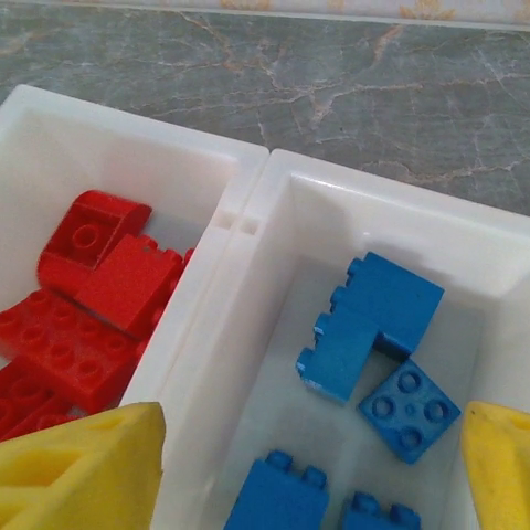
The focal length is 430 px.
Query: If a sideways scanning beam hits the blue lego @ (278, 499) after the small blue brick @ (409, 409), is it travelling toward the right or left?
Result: left
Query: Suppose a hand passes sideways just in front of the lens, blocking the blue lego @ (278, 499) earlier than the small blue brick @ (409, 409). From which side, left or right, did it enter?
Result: left
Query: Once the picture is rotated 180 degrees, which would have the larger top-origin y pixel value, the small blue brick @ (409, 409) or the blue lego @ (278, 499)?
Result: the small blue brick
